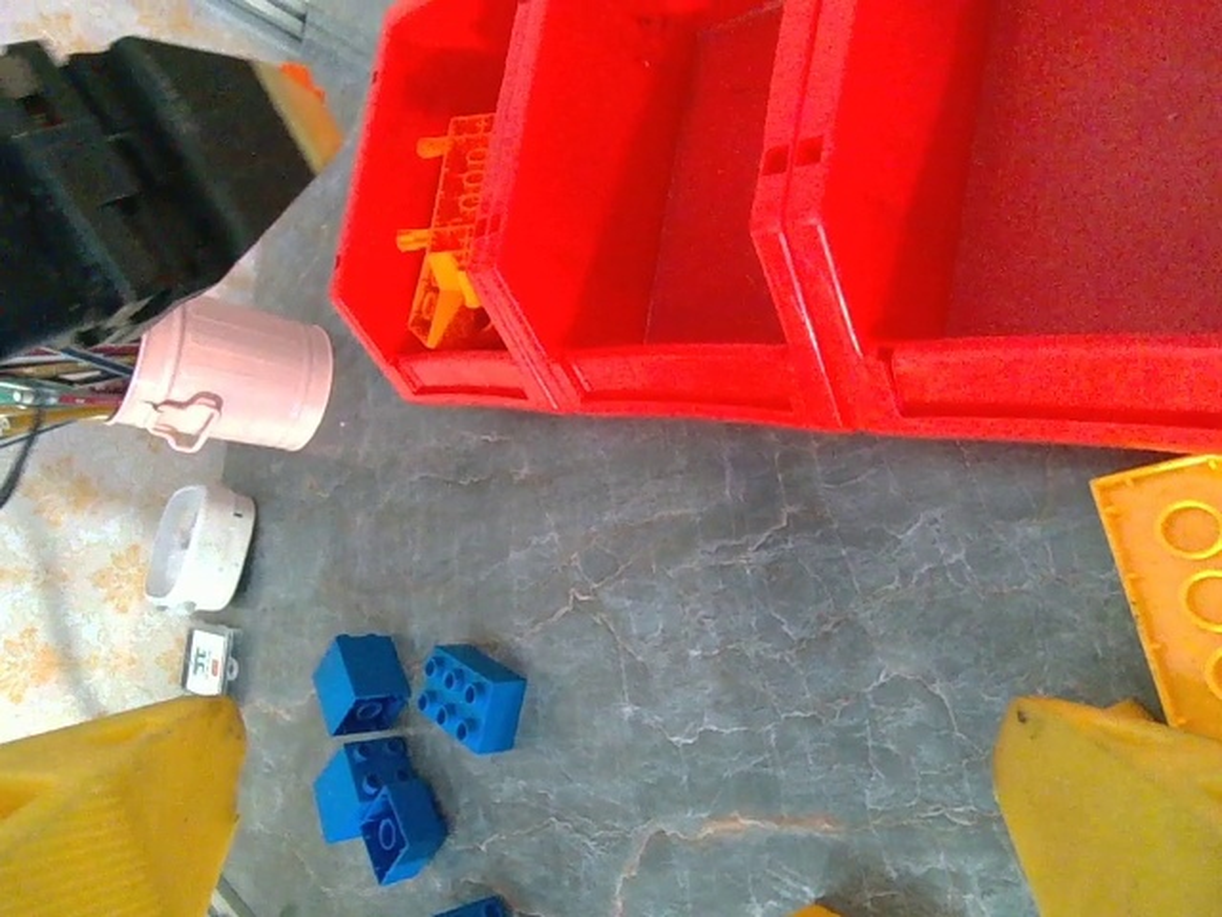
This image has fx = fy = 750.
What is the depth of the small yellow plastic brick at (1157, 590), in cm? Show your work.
Actual size ≈ 5.1 cm
Edge pixels: (1157, 465), (1157, 688)
Size in pixels = 688 - 465 = 223 px
Distance from the camera = focal length * actual size / size in pixels = 750 * 5.1 / 223 = 17.2 cm
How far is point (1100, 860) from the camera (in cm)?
7.5
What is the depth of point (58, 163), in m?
0.175
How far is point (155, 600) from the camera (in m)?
0.536
